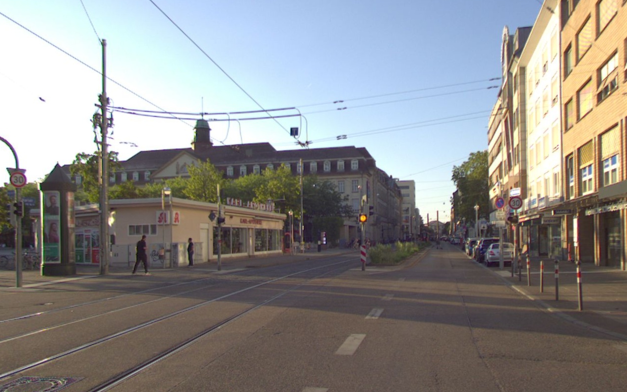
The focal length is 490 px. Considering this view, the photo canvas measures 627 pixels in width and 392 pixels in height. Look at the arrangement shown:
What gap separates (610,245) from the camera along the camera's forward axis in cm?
2379

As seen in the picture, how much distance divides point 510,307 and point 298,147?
38.9 ft

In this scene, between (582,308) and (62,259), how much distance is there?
72.8 feet

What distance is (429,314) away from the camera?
1010 cm

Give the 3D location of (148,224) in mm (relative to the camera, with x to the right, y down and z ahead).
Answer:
(-10016, 1684, 29969)

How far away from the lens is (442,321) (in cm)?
931

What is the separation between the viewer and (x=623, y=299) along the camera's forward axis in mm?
11810

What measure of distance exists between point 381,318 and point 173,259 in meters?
21.9

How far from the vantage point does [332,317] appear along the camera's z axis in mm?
9834

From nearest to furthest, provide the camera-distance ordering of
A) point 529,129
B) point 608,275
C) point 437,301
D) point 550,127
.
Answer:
point 437,301, point 608,275, point 550,127, point 529,129

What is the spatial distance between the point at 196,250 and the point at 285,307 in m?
21.6

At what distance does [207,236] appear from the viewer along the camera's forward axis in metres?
34.5

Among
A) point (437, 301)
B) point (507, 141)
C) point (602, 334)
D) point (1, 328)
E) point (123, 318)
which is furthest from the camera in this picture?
point (507, 141)

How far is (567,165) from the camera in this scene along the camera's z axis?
30.6 meters

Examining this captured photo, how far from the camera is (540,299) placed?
12862 millimetres

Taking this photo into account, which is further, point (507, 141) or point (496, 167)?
point (496, 167)

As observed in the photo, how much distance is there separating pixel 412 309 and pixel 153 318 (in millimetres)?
5626

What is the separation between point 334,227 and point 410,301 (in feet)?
220

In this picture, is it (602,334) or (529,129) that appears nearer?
(602,334)

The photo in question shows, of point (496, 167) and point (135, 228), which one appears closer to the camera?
point (135, 228)

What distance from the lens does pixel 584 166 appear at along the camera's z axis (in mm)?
27207

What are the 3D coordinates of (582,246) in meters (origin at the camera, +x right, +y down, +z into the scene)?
(15.03, 2.78, 27.54)

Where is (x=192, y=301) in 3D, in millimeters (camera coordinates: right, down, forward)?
(-3217, 2722, 12933)
